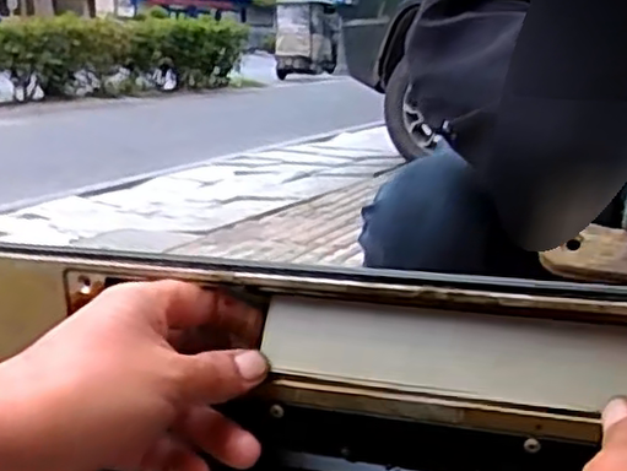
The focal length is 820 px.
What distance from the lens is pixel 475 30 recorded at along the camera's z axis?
57.6cm

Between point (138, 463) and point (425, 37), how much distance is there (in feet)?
1.309

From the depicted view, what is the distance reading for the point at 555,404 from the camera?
297mm

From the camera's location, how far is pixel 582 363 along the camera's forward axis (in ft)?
0.987

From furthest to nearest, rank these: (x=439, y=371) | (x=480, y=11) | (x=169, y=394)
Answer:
(x=480, y=11), (x=439, y=371), (x=169, y=394)

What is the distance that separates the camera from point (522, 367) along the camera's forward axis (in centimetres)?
30.8

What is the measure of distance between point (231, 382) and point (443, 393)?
8.2 cm

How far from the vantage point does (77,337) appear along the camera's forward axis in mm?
280

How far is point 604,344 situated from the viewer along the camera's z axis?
0.989ft

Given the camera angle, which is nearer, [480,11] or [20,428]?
[20,428]

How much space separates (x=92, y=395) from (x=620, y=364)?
0.186m

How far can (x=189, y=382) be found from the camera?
294mm

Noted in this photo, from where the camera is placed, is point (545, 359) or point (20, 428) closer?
point (20, 428)

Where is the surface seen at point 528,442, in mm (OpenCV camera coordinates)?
(81, 78, 303)

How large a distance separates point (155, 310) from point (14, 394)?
0.222 feet

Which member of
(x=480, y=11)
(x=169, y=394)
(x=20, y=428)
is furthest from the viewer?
(x=480, y=11)

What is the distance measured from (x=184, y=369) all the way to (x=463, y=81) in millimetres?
345

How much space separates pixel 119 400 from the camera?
0.891 feet

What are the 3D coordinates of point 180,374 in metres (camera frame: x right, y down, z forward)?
(-0.047, 0.049, 0.290)

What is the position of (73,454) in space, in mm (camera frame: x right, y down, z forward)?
(-77, 70, 263)

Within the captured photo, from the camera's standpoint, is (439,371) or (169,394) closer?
(169,394)

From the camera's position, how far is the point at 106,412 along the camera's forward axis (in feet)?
0.877
